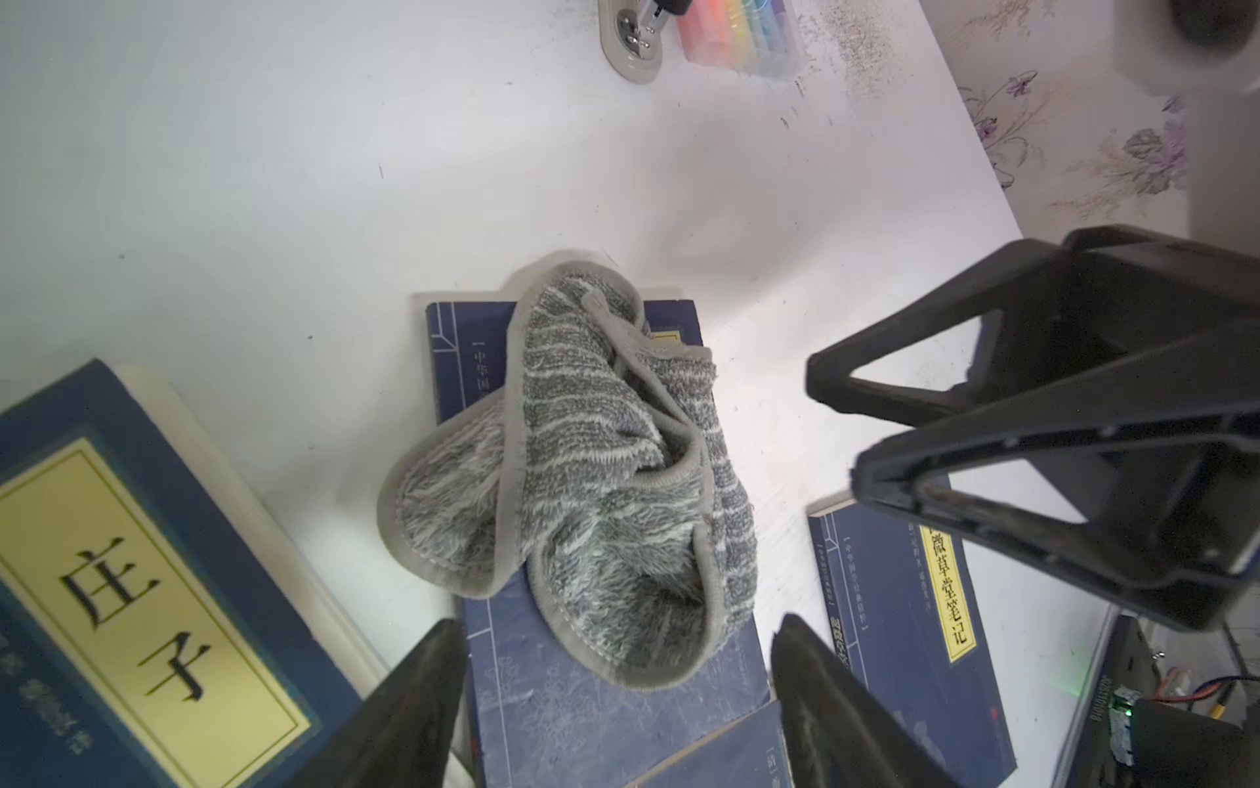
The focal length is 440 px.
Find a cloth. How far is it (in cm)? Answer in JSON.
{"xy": [592, 478], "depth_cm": 14.5}
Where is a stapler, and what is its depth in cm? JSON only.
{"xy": [630, 33], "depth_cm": 24.2}
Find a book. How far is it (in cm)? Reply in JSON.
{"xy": [579, 703], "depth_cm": 17.3}
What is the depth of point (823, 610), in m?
0.245
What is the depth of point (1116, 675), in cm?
36.8
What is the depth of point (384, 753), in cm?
6.4
